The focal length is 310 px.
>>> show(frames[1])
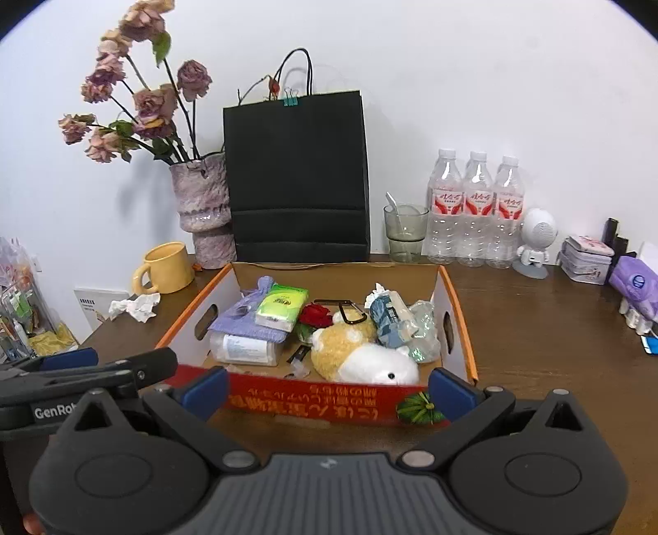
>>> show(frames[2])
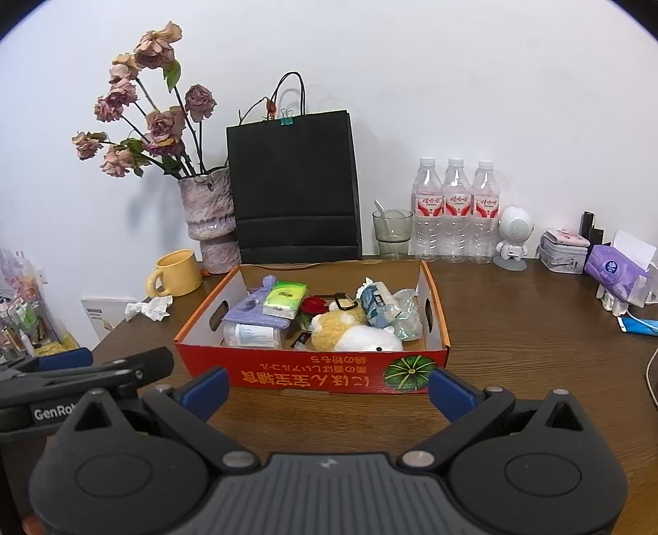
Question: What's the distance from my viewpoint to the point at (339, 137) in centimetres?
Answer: 48.9 cm.

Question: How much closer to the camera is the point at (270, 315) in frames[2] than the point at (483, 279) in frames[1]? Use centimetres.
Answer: 10.1 cm.

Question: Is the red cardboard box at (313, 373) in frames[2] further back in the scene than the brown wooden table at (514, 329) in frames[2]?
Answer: No.

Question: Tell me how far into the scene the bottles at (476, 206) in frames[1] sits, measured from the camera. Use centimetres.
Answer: 49.7 cm.

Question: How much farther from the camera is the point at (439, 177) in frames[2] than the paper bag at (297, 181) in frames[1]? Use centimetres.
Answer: 9.3 cm.

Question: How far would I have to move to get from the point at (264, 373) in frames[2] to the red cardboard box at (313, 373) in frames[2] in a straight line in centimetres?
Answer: 5.9 cm.

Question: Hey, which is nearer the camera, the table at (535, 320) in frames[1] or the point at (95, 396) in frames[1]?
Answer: The point at (95, 396) in frames[1].

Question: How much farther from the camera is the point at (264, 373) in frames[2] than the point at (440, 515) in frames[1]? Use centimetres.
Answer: 30.6 cm.

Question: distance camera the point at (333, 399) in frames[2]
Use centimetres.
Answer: 34.5 cm.

